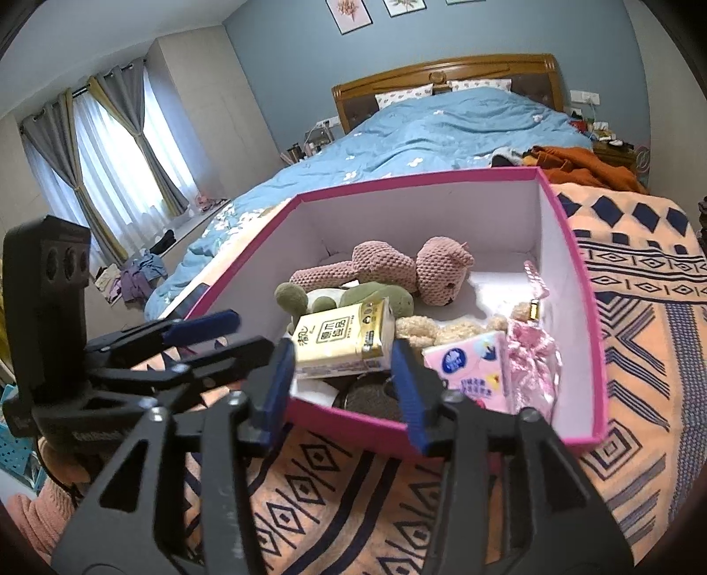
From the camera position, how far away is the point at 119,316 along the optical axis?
153.9 centimetres

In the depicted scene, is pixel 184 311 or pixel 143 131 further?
pixel 143 131

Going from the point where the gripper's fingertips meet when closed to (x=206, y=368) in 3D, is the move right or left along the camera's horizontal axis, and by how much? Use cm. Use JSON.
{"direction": "left", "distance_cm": 6.2}

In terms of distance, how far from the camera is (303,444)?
0.200m

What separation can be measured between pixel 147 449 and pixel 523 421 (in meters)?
0.110

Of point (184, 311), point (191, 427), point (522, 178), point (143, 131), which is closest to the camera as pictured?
point (191, 427)

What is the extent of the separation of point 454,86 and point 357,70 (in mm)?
834

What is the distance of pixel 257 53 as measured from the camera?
6.313ft

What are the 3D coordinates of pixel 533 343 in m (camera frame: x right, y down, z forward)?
(0.117, 0.040, 0.134)

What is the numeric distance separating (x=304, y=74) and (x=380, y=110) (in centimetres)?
95.2

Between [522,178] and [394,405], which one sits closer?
[394,405]

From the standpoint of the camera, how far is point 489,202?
0.786ft

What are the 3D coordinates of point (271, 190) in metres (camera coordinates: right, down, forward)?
(-0.340, -0.414, 1.221)

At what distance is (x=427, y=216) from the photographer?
283 mm

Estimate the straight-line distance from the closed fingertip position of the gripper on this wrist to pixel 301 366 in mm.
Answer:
64

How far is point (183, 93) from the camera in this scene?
170.0 centimetres

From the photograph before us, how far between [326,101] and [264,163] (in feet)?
3.061

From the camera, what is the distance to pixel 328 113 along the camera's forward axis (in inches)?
84.05

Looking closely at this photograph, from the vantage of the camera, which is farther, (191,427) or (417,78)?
(417,78)

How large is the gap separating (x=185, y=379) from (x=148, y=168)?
105.61 inches

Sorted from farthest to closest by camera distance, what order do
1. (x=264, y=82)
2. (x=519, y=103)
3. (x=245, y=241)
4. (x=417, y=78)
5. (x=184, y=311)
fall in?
(x=264, y=82) > (x=417, y=78) > (x=519, y=103) > (x=245, y=241) > (x=184, y=311)

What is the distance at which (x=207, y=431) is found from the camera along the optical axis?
0.061 meters

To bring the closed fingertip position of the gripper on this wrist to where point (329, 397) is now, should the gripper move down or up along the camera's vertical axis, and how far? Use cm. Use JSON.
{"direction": "down", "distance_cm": 4.7}

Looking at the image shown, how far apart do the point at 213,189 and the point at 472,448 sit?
275.9 centimetres

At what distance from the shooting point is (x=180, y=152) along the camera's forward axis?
2159mm

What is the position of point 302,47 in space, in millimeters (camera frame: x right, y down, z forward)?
(-357, -2031, 1740)

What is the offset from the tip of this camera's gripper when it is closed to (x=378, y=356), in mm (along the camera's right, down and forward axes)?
(21, 11, 30)
